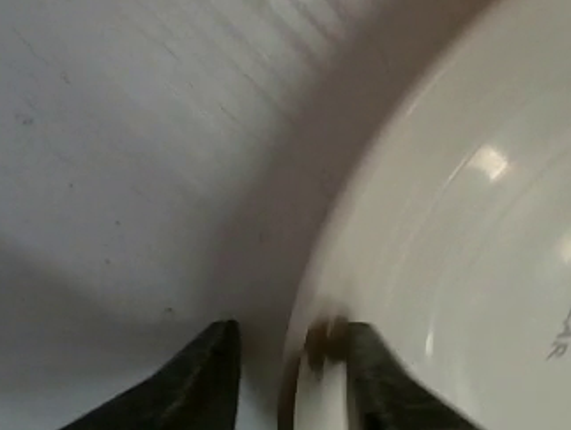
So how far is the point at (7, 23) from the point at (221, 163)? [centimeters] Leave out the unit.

4.5

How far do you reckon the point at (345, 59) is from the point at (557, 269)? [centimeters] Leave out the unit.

6.8

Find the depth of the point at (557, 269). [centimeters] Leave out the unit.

15.5

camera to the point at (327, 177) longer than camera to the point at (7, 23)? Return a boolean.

true

